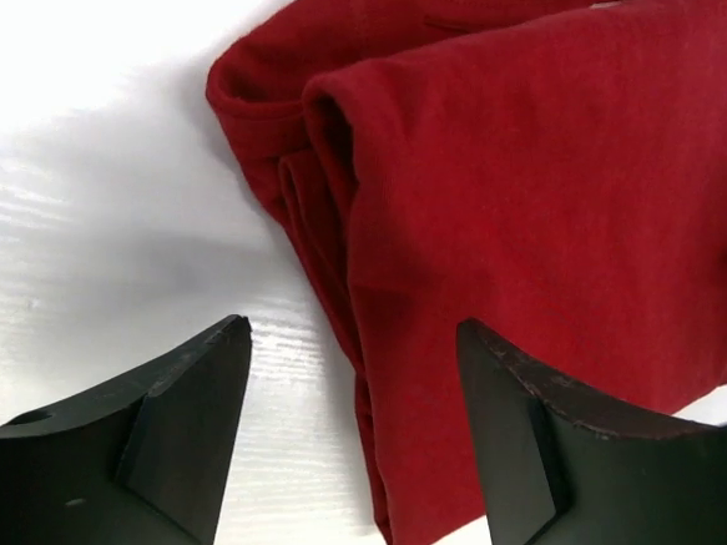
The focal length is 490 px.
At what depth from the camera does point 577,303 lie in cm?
20.7

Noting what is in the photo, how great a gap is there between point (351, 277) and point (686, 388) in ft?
0.71

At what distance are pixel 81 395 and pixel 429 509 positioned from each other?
0.16 m

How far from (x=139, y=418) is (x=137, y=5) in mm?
117

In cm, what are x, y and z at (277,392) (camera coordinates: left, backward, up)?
(3.3, -18.6, -4.5)

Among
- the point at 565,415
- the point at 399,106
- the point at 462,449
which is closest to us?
the point at 565,415

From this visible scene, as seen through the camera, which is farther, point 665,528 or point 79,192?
point 79,192

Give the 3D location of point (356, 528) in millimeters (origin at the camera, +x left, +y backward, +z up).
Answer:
(3, -219, -115)

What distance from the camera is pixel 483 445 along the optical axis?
0.12 metres

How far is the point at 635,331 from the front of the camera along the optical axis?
22.7 centimetres

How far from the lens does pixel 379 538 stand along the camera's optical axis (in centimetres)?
22.7

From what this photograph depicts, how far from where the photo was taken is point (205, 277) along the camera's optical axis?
0.538 feet

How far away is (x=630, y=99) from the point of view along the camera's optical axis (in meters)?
0.18

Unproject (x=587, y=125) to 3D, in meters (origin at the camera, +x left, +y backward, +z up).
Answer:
(-0.081, -0.174, 0.053)

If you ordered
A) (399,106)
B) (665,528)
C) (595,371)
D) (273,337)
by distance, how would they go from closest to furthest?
(665,528)
(399,106)
(273,337)
(595,371)

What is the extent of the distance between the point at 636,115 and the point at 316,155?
123 mm

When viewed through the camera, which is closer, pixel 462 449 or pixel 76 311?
pixel 76 311

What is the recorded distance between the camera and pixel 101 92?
0.14 meters

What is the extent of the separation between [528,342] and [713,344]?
0.455ft

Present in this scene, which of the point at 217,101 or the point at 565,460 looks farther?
the point at 217,101

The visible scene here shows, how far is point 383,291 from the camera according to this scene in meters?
0.17

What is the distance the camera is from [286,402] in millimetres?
188

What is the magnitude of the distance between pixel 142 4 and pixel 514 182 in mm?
129
